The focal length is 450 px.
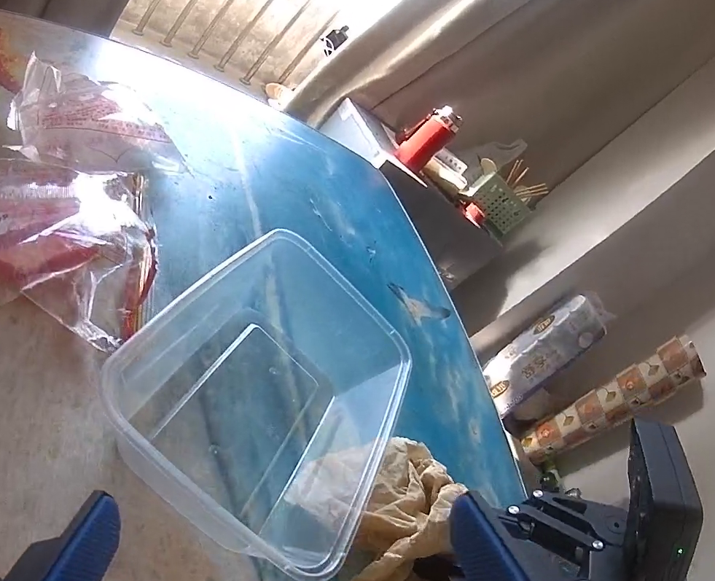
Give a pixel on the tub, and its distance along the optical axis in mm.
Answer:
(258,393), 219 mm

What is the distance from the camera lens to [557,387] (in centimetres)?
172.5

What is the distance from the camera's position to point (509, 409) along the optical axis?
4.970ft

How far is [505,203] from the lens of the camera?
4.257 feet

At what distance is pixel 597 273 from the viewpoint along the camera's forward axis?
52.88 inches

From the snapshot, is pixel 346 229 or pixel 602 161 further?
pixel 602 161

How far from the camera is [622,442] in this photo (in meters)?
1.468

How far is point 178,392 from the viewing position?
0.185 metres

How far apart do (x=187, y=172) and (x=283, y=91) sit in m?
1.940

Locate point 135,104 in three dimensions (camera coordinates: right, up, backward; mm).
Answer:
(-140, 133, -258)

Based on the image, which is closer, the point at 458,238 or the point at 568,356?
the point at 458,238

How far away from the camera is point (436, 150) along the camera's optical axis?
1.062m

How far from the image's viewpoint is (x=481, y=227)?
1280 millimetres

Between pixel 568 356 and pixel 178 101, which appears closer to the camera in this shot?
pixel 178 101

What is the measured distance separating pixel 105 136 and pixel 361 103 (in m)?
1.114

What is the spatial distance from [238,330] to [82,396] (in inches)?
3.91

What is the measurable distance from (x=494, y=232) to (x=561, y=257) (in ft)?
0.776

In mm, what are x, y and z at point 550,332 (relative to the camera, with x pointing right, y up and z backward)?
(634, -108, -1371)
